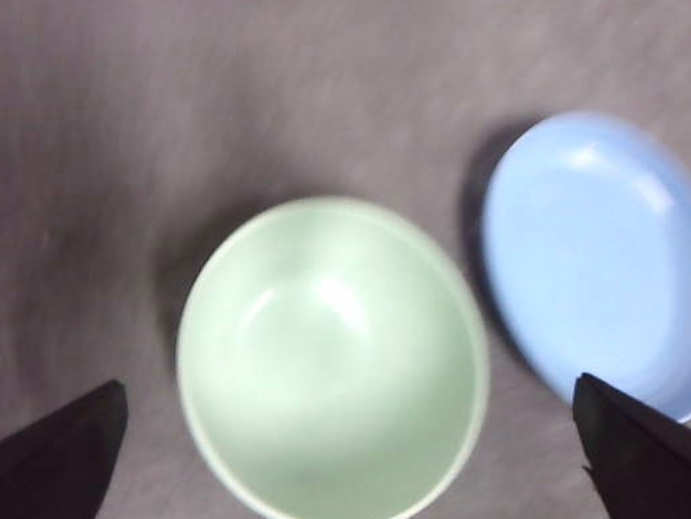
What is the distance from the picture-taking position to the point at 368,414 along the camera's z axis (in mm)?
295

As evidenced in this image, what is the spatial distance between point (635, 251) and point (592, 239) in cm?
3.6

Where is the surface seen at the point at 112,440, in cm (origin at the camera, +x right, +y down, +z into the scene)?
(-4.5, 3.5, 11.8)

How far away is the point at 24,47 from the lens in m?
0.293

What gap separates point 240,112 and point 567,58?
26.2 centimetres

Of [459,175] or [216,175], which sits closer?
[216,175]

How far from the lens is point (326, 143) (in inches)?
13.55

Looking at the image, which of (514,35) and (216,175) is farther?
(514,35)

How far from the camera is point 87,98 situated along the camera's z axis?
0.976 feet

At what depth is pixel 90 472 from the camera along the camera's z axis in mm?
109

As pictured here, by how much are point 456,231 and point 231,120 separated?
14.5cm

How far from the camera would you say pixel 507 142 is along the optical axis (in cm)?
40.0

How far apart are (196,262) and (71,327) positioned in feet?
0.205

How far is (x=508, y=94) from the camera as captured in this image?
1.356 feet

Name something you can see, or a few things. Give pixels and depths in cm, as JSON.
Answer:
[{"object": "bowl", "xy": [331, 366], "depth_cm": 30.5}, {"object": "plate", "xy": [611, 263], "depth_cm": 39.8}]

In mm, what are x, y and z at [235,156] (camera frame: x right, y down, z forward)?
(-58, -54, 320)

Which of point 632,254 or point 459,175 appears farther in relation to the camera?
point 632,254

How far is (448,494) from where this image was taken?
1.040 ft
